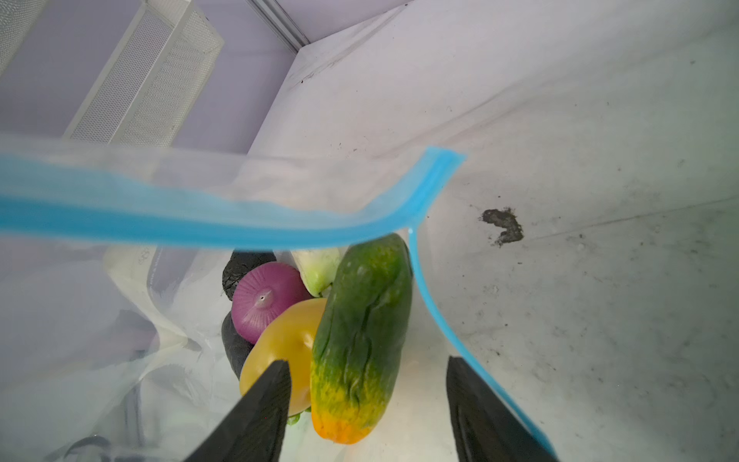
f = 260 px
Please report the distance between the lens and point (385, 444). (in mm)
181 millimetres.
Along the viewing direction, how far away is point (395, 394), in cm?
19.0 centimetres.
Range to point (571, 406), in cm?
13.4 centimetres.
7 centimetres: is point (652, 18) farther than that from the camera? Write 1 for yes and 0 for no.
1
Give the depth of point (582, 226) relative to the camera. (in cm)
15.8 centimetres.
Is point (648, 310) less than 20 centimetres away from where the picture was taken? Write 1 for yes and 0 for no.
1
